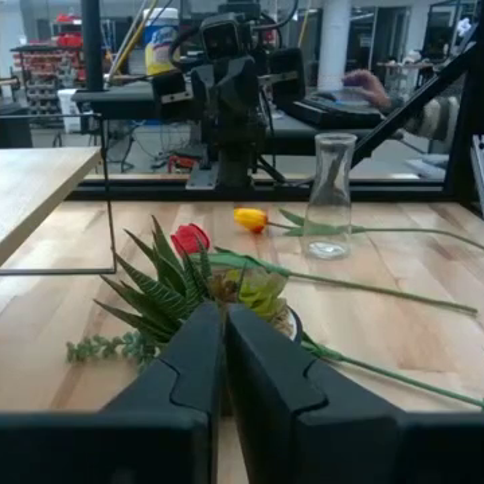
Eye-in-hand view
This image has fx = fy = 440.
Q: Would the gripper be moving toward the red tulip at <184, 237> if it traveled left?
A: Yes
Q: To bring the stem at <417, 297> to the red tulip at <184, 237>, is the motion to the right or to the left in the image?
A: Left
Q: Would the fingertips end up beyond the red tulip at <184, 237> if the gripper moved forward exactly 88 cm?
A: Yes
